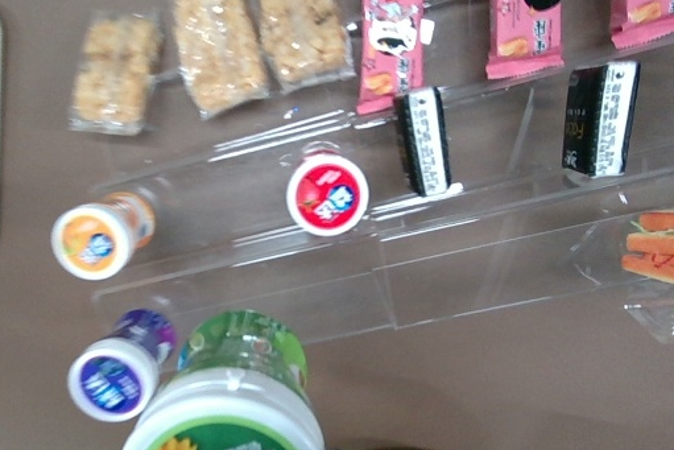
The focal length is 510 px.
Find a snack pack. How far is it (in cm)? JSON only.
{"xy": [525, 3], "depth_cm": 39.1}
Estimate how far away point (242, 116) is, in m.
0.494
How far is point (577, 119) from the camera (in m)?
0.367
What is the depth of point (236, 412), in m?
0.125
